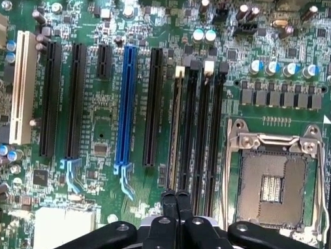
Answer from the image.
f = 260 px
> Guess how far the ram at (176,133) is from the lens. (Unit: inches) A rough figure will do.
approx. 8 inches
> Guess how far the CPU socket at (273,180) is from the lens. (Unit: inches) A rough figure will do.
approx. 8 inches
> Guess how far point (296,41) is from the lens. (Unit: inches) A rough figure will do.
approx. 8 inches
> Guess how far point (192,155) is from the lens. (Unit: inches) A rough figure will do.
approx. 8 inches
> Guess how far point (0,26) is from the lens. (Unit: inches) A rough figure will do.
approx. 7 inches
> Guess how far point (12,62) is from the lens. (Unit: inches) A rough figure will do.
approx. 8 inches
